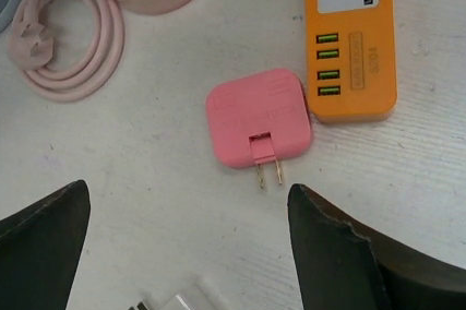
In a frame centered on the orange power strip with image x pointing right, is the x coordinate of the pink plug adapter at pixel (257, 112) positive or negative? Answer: negative
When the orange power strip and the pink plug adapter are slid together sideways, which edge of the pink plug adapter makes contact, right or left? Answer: right
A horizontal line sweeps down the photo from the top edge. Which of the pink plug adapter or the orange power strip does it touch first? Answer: the orange power strip
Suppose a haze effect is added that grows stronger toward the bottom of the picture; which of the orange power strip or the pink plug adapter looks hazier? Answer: the pink plug adapter
